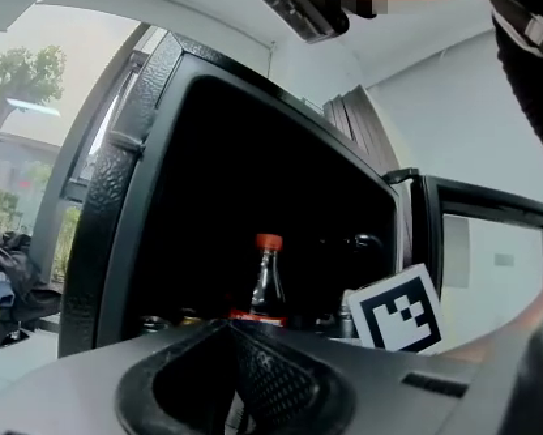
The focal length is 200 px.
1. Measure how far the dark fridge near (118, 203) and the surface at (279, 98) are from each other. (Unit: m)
0.151 m
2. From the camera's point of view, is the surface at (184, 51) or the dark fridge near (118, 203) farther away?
the surface at (184, 51)
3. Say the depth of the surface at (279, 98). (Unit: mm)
159 mm
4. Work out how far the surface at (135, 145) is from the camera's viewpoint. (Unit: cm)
8.6 cm
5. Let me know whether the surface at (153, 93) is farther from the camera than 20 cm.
nope
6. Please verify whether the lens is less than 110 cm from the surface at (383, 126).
yep
